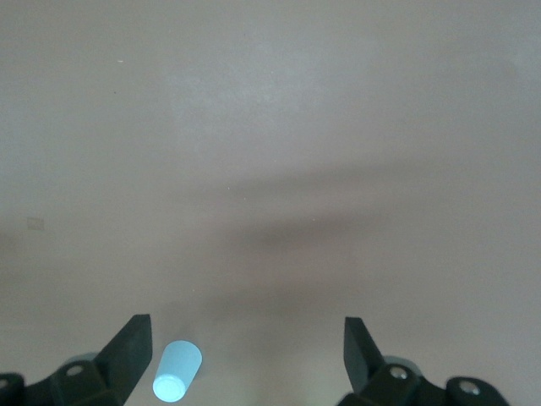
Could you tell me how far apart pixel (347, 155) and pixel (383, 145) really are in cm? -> about 5.9 centimeters
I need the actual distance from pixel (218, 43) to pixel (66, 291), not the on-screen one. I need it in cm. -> about 52.1 centimeters
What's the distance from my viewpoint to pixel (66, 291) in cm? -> about 60.7 centimeters
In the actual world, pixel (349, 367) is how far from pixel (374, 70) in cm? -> about 47.0 centimeters
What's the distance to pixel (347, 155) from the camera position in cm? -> about 53.7 centimeters
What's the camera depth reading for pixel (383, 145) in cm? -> about 53.2 centimeters
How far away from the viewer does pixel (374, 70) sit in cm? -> about 50.7 centimeters
